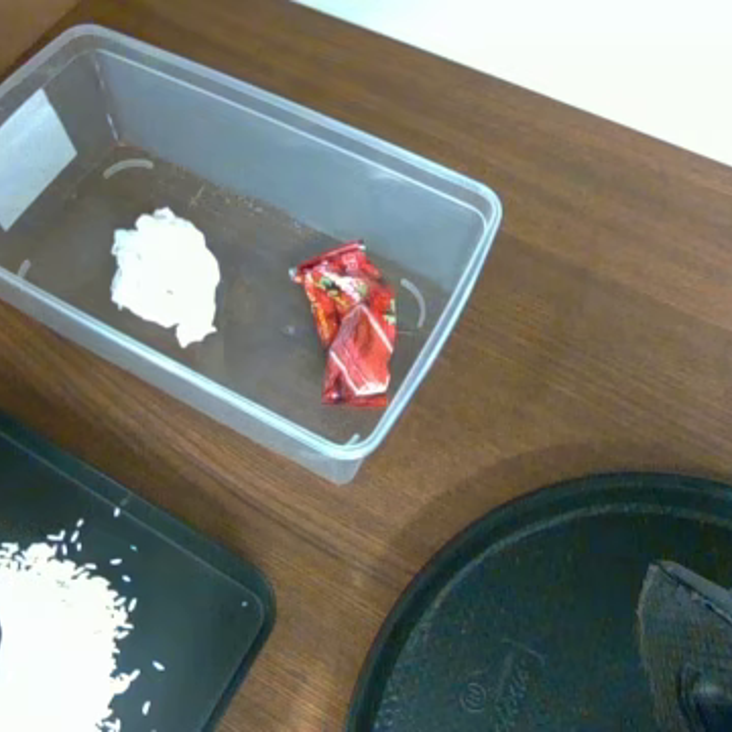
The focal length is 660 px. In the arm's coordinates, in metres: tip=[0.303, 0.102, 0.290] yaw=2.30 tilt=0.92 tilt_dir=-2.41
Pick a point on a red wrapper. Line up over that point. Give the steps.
Red wrapper: pixel (350, 295)
Where the gripper would land: (322, 668)
Gap right in the image ≈ 0.017 m
Gap up in the image ≈ 0.218 m
Image right, in the arm's axes = (cos(yaw), sin(yaw)) = (cos(2.30), sin(2.30)) = (-0.666, 0.746)
Image up, in the arm's axes = (-sin(yaw), cos(yaw)) = (-0.746, -0.666)
Move = gap right × image right + gap up × image up = 0.017 × (-0.666, 0.746) + 0.218 × (-0.746, -0.666) = (-0.174, -0.133) m
New position = tip + move = (0.303, 0.102) + (-0.174, -0.133) = (0.129, -0.031) m
Length of the move = √((-0.174)² + (-0.133)²) = 0.219 m
Lined up before moving (within 0.02 m)? 0.219 ≥ 0.02, so no
